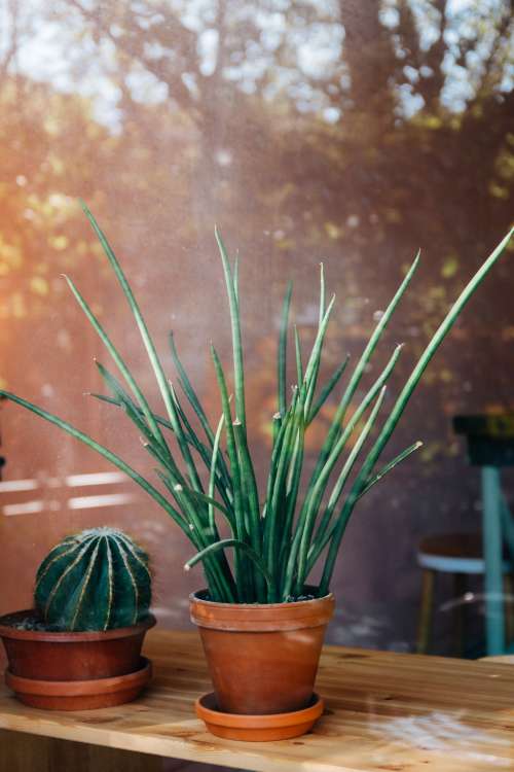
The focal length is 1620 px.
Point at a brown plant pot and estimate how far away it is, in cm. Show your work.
Position in the image: (262, 652)
Edge pixels: (204, 648), (319, 655)
Span in pixels = sqrt((319 - 204)^2 + (655 - 648)^2) = 115 px
Physical span ≈ 11.0 cm
Distance = focal length * physical span / span in pixels = 1620 * 11.0 / 115 = 155.0 cm
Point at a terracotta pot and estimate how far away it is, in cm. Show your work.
Position in the image: (80, 690)
Edge pixels: (16, 695), (147, 682)
Span in pixels = sqrt((147 - 16)^2 + (695 - 682)^2) = 132 px
Physical span ≈ 13.4 cm
Distance = focal length * physical span / span in pixels = 1620 * 13.4 / 132 = 164.5 cm
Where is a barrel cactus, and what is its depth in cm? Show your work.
Position in the image: (94, 582)
Edge pixels: (34, 596), (148, 569)
Span in pixels = sqrt((148 - 34)^2 + (596 - 569)^2) = 117 px
Physical span ≈ 12.1 cm
Distance = focal length * physical span / span in pixels = 1620 * 12.1 / 117 = 167.5 cm
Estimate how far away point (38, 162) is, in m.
2.167
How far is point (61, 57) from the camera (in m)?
2.308
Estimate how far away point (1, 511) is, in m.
2.043
